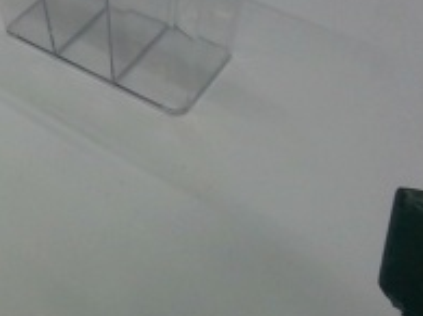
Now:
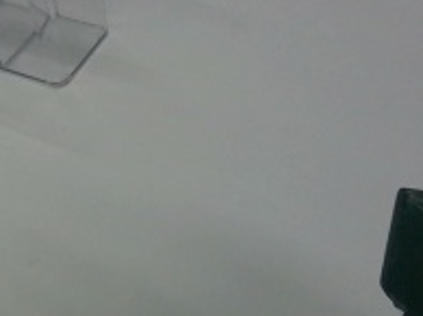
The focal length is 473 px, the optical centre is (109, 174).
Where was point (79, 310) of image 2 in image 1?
out of view
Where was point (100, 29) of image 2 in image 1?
[224, 50]
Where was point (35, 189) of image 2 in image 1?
[149, 237]
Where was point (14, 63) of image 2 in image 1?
[125, 79]
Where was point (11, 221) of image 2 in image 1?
[122, 273]
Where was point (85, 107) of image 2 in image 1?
[206, 143]
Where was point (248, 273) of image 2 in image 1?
out of view
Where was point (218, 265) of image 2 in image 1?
out of view
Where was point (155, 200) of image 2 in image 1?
[287, 271]
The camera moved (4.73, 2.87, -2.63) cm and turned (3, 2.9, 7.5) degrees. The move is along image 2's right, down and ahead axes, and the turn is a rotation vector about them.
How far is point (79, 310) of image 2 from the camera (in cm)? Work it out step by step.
Same point in image 1: out of view, so can't triangulate
Estimated depth ≈ 19.3 cm
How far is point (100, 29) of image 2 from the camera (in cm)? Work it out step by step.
Same point in image 1: (224, 50)
Lens distortion: small
Corrected for the turn = (224, 50) rotated by (-3, -2.9, -7.5) degrees = (183, 65)
Shift in x = 183 - 100 = 83 px
Pixels from centre = 183 - 109 = 74 px
Depth = (focal length · move right - pixels from centre · move ahead) / shift = (473 · 4.73 - 74 · (-2.63)) / 83 = (2237.29 - (-194.62)) / 83 = 2431.91 / 83 = 29.3 cm
